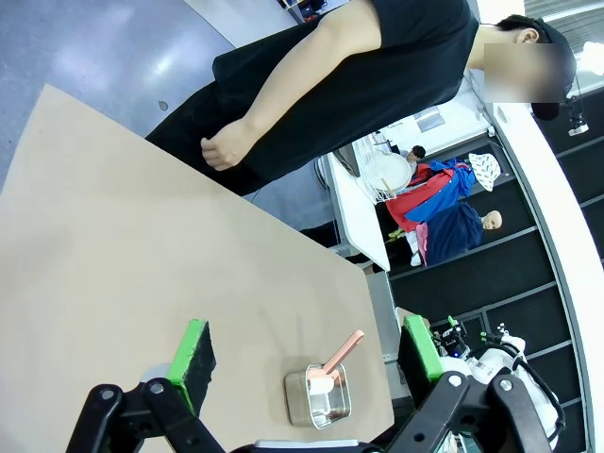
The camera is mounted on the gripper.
Q1. How far does the camera sit from the point at x=235, y=327, in meters? Roughly is fine.
A1. About 0.6m.

Q2. Can you tell how far the point at x=554, y=317 is from the camera, in meters? Roughly is fine.
A2. About 3.4m.

Q3. Estimate the distance from the camera to the point at x=486, y=118. (in meters) Roughly is fine.
A3. About 3.9m.

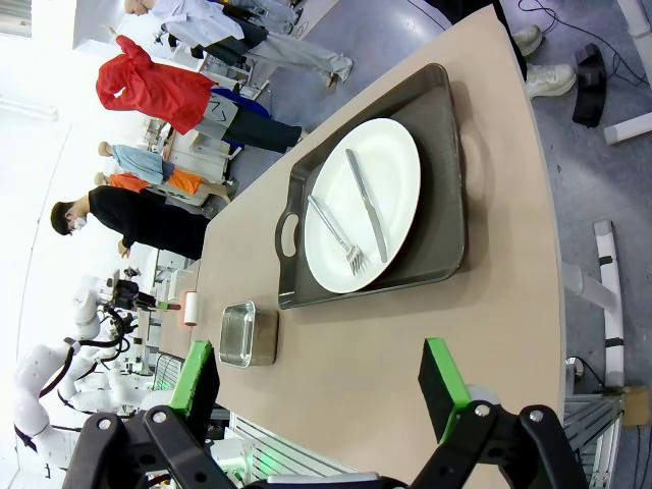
Q4. How far does the camera sit from the point at x=378, y=25, in meters? Roughly is fine.
A4. About 2.3m.

Q5. Can you tell how far the point at x=612, y=356 is from the camera, in meters? Roughly is fine.
A5. About 0.8m.

Q6. Estimate the distance from the camera to the point at x=403, y=346. (in meters) Roughly is fine.
A6. About 0.4m.

